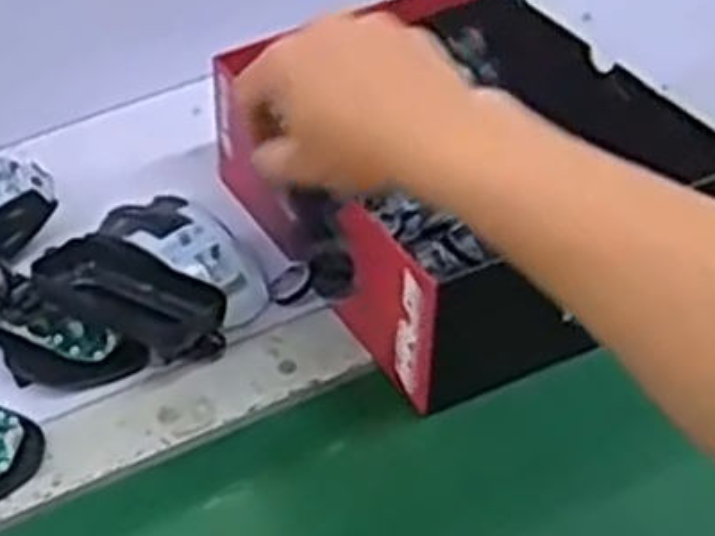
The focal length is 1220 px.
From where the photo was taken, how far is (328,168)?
55.5 cm

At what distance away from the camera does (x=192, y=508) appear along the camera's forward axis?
611mm

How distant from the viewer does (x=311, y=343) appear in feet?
2.22

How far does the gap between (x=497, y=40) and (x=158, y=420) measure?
1.067ft

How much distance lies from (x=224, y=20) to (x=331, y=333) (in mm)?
335

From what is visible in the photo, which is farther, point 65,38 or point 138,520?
point 65,38

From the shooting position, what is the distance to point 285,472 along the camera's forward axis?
2.050 feet

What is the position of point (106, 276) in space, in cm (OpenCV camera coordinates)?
(-14.1, 0.4, 67.5)

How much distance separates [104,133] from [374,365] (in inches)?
12.95

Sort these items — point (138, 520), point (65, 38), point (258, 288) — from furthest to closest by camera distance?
point (65, 38) > point (258, 288) > point (138, 520)

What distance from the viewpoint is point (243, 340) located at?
68.1 cm

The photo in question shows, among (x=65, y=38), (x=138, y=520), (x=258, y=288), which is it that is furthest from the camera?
(x=65, y=38)

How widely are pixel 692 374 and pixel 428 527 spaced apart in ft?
0.74

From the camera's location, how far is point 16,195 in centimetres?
71.1

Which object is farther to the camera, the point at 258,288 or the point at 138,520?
the point at 258,288

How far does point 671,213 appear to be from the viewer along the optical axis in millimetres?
456

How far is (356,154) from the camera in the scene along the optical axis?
0.53 m

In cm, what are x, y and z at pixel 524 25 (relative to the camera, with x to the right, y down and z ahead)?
(9.3, -14.1, 77.4)

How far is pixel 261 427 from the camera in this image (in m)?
0.63

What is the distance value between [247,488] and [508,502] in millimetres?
131

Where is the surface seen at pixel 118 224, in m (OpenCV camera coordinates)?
(-0.141, -0.026, 0.714)

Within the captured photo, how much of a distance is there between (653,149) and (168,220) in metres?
0.26
